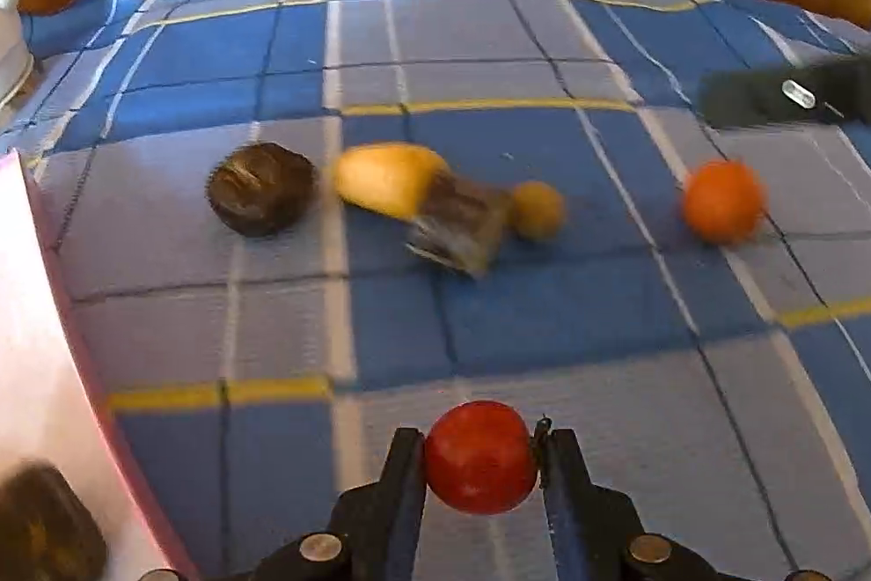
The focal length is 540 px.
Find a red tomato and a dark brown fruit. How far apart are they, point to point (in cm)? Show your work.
Red tomato: pixel (478, 460), depth ≈ 10.6 cm
Dark brown fruit: pixel (263, 187), depth ≈ 19.8 cm
Offset in the image plane ≈ 11.5 cm
Depth offset = 19.8 − 10.6 = 9.2 cm
Total distance = √(offset in the image plane² + depth offset²) = √(11.5² + 9.2²) = 14.7 cm
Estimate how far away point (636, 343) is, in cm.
19.7
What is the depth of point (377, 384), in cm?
17.5
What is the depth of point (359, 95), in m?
0.273
